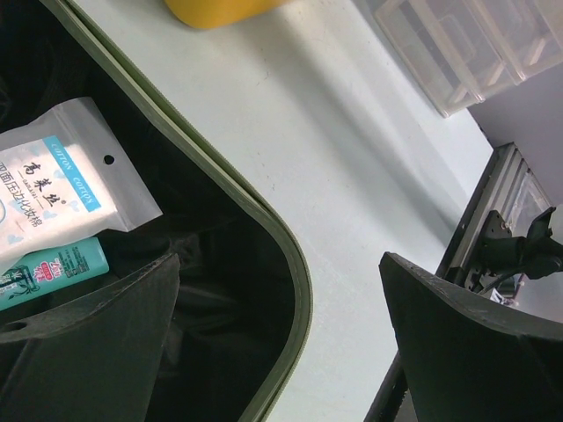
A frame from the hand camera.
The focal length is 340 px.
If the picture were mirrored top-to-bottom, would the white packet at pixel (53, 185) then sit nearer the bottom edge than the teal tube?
yes
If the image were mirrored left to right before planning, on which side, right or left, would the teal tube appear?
right
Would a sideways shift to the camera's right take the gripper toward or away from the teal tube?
away from
